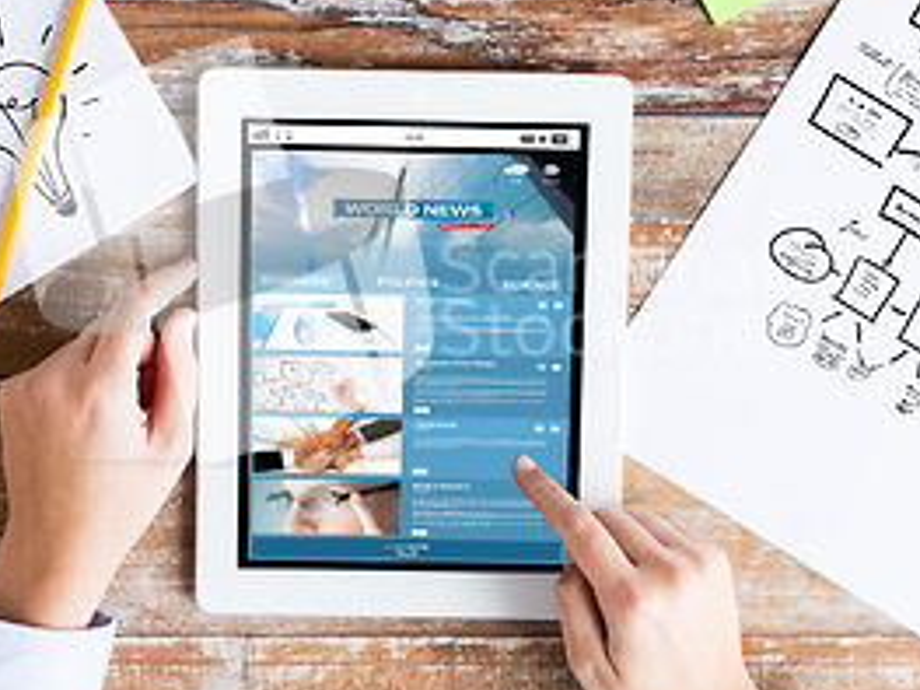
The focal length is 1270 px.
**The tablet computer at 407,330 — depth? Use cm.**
Around 55.3 centimeters.

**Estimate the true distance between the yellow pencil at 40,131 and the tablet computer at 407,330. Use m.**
Close to 0.179 meters.

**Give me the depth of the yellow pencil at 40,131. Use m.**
That's 0.542 meters.

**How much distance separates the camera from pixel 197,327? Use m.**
Looks like 0.554 meters.

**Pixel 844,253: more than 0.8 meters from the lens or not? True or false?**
false

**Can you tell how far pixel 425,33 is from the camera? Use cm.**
The depth is 56.0 centimeters.

